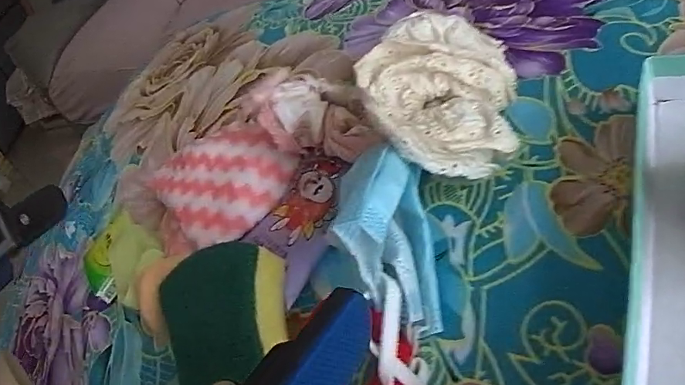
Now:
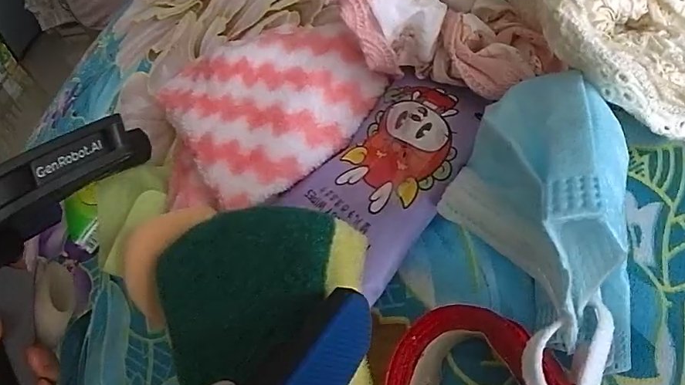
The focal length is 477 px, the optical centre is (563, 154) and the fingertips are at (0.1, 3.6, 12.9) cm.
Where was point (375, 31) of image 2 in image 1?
[280, 128]
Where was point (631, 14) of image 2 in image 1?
[435, 93]
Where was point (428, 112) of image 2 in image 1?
[321, 177]
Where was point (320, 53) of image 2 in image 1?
[253, 144]
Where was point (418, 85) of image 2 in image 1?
[316, 159]
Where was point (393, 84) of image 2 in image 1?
[303, 160]
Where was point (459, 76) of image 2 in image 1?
[334, 152]
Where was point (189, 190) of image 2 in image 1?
[178, 245]
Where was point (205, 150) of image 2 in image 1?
[185, 216]
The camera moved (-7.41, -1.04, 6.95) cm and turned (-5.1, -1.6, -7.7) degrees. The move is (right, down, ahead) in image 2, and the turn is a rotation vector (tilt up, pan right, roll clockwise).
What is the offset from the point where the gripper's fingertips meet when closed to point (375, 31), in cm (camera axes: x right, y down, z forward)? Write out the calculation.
Same point in image 1: (280, 128)
Lens distortion: too large to triangulate
Depth by eye ≈ 15.1 cm
Right of the camera ≈ -6.5 cm
Down from the camera ≈ -4.2 cm
From the fingertips = (right, down, depth) − fingertips = (-6.5, -4.2, 15.1) − (0.1, 3.6, 12.9) = (-6.6, -7.8, 2.2) cm
If I closed now, would that point be between the fingertips? no
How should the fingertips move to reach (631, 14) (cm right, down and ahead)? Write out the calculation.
Same point in image 1: (435, 93)
Lens distortion: small
Without the rotation = (435, 93) rotated by (5.1, 1.6, 7.7) degrees = (459, 34)
Disparity in x = 459 − 631 = -172 px
Pixels from centre = 459 − 563 = -104 px
Depth = (focal length × move right − pixels from centre × move ahead) / disparity = (477 × (-7.41) − (-104) × 6.95) / (-172) = (-3534.57 − (-722.8)) / (-172) = -2811.77 / (-172) = 16.3 cm
Right of the camera ≈ 2.4 cm
Down from the camera ≈ -5.0 cm
From the fingertips = (right, down, depth) − fingertips = (2.4, -5.0, 16.3) − (0.1, 3.6, 12.9) = (2.3, -8.6, 3.4) cm
If I closed now, would that point be between the fingertips? no
